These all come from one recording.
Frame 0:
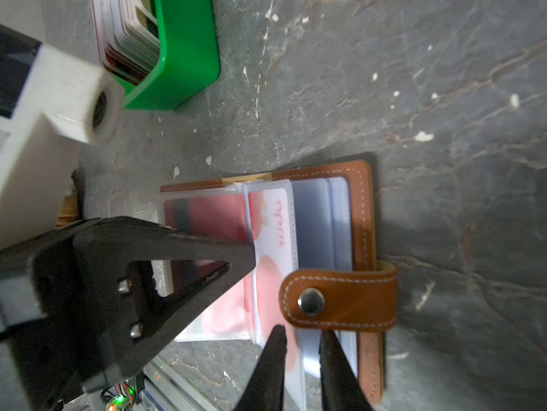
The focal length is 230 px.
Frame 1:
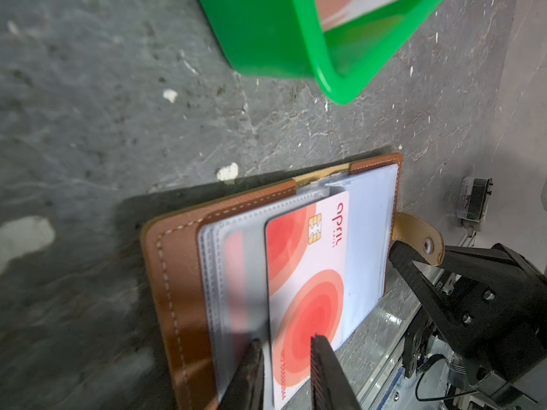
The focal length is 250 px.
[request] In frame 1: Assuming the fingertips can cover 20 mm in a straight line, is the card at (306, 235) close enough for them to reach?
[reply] no
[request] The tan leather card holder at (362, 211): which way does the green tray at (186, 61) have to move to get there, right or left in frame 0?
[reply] right
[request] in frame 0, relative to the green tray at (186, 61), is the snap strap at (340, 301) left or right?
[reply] right
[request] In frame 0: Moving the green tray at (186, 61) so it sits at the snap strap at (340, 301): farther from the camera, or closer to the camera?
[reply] closer
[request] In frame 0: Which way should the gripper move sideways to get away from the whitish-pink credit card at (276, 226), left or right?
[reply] right
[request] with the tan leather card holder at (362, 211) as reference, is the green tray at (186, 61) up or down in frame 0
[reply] up
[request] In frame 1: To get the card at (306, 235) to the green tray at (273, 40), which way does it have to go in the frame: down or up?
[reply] up
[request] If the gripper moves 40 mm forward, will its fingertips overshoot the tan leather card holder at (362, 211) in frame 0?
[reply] yes
